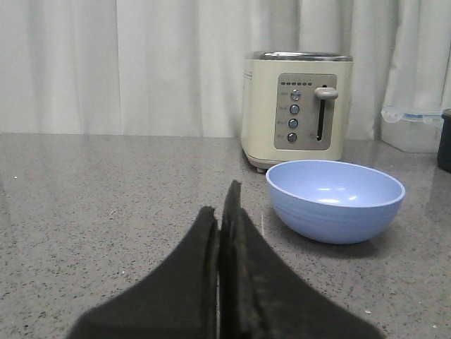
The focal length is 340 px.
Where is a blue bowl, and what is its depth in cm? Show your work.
Location: (304, 200)
Edge pixels: (269, 194), (397, 210)
Apparent size = √((397 − 269)² + (210 − 194)²) = 129 px
Real size ≈ 11.4 cm
Depth = focal length × real size / apparent size = 340 × 11.4 / 129 = 30.0 cm
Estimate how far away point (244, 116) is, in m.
0.592
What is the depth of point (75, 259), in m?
0.305
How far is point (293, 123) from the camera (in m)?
0.498
